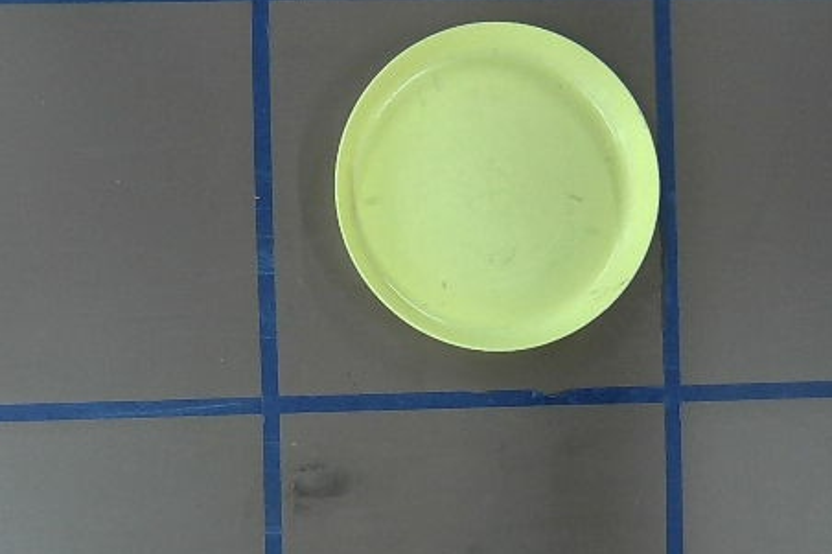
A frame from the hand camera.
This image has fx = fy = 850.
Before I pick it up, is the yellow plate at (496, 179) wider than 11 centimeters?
Yes
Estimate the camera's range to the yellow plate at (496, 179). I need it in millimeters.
495 millimeters
